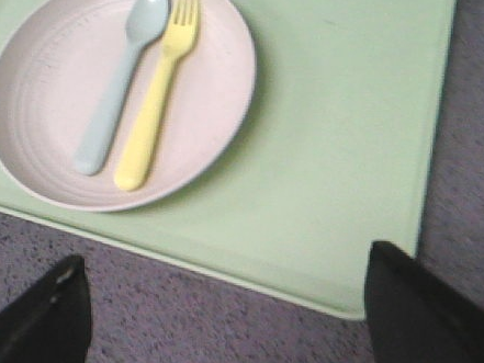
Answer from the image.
To grasp the spoon @ (148,16), the jaws have to slide left.
Looking through the camera, the spoon @ (148,16) is about 42.9cm away.
The green tray @ (321,176) lies ahead of the gripper tips, along the gripper axis, by 22.4cm.
Seen from the wrist camera, the green tray @ (321,176) is offset from the fingertips by 6.0cm to the right.
Relative to the jaws, the side-to-side position of the plate @ (53,71) is 14.0cm to the left.
The approach depth from the fingertips to the plate @ (53,71) is about 32.6cm.
